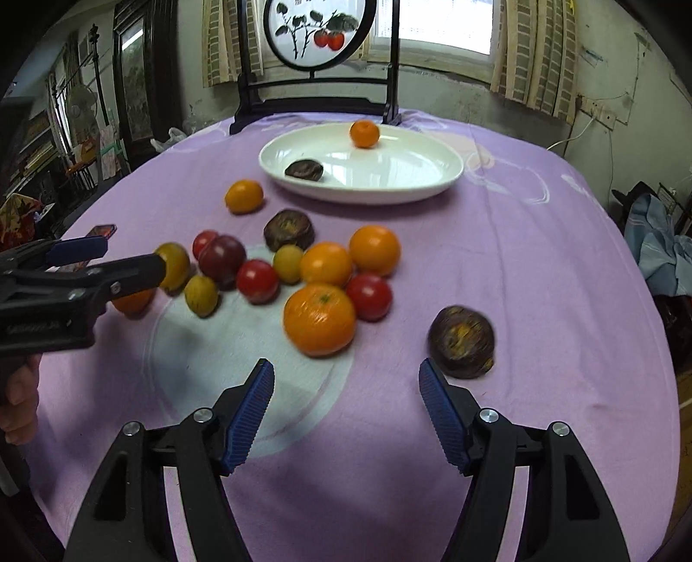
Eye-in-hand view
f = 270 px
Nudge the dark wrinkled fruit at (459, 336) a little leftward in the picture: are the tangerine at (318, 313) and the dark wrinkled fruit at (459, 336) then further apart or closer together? closer together
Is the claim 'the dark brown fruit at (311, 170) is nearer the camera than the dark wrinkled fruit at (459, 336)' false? yes
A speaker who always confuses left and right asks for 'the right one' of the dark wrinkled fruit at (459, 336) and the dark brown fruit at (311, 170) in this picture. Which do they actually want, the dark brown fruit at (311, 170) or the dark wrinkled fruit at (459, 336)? the dark brown fruit
